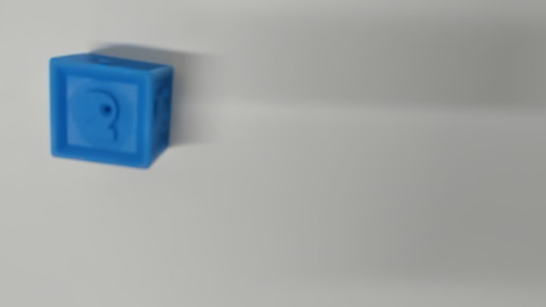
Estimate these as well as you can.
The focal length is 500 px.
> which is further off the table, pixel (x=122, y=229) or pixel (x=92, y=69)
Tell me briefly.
The one that's higher is pixel (x=92, y=69).
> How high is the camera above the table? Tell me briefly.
The camera is 324 mm above the table.
